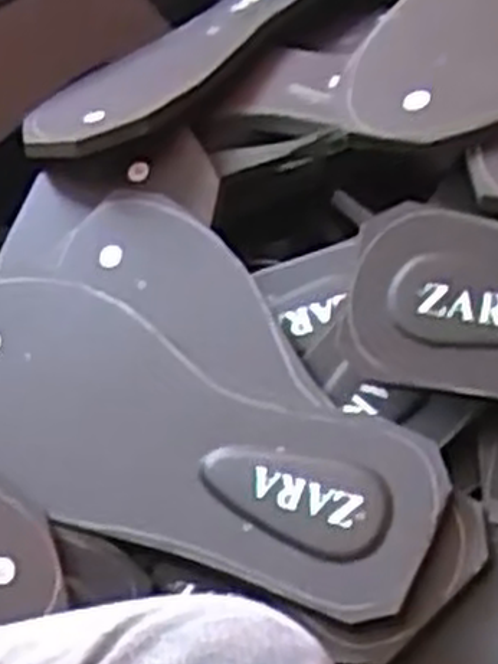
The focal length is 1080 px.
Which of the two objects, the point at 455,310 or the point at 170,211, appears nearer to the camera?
the point at 455,310

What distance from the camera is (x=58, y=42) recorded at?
2.000 ft

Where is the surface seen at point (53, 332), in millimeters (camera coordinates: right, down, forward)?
(-90, 0, 494)

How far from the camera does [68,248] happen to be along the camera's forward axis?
52.6cm

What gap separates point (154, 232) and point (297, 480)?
0.150 metres

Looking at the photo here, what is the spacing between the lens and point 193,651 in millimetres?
351

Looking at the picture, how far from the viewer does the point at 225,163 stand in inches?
21.13

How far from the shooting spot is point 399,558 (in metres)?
0.405

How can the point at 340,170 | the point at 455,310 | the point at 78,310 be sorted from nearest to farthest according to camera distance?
the point at 455,310 < the point at 78,310 < the point at 340,170

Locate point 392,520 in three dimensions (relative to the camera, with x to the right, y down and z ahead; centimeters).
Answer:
(5.4, 7.1, 41.0)

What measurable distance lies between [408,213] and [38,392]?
190 mm

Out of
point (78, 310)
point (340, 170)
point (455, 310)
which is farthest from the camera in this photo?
point (340, 170)

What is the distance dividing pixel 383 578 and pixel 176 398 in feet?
0.423

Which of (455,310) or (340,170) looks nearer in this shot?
(455,310)

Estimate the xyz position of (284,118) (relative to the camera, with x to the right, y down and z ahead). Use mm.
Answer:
(17, -107, 548)

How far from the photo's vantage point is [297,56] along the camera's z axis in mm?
600

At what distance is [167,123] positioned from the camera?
1.751 feet

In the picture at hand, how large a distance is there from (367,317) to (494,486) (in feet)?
0.288

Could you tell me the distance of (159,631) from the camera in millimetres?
356

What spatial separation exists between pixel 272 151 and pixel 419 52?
8.2 centimetres

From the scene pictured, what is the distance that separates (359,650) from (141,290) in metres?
0.196

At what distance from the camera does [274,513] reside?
1.413 feet
